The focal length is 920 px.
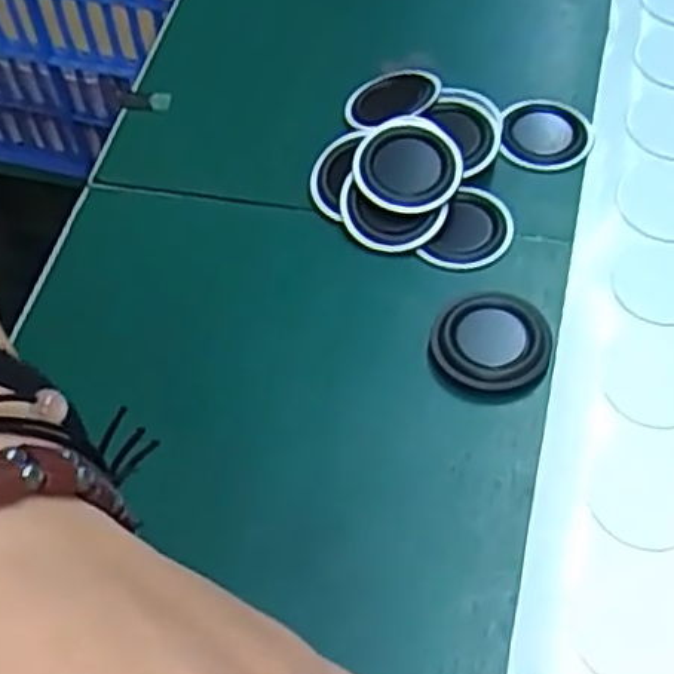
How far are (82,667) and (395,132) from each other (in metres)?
0.238

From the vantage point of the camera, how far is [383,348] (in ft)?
1.020

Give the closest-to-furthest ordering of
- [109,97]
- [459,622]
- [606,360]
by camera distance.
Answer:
[459,622] < [606,360] < [109,97]

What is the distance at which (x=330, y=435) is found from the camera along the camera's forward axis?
0.300m

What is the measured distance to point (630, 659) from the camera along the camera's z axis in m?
0.239

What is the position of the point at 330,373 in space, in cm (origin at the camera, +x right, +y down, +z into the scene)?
(-0.2, 1.2, 31.3)

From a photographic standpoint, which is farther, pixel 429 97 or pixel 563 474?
pixel 429 97

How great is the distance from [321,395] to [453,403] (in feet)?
0.149

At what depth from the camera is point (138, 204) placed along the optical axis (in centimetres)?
35.8

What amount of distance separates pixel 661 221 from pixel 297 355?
0.138m

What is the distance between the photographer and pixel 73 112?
0.767 meters

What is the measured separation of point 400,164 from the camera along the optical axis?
0.333 m

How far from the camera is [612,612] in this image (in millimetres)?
246

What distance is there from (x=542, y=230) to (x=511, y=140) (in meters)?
0.045

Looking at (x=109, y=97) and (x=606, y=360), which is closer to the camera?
(x=606, y=360)

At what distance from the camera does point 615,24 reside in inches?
15.19

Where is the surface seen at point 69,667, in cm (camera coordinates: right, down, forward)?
(-4.3, 5.3, 14.8)

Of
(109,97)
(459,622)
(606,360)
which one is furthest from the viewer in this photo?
(109,97)

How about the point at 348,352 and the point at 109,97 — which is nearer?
the point at 348,352

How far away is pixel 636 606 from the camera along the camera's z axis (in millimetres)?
246

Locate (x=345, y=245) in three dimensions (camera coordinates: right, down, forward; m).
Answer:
(0.003, -0.033, 0.333)

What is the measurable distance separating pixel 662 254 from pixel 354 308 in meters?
0.110

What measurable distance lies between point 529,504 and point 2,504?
0.154 m
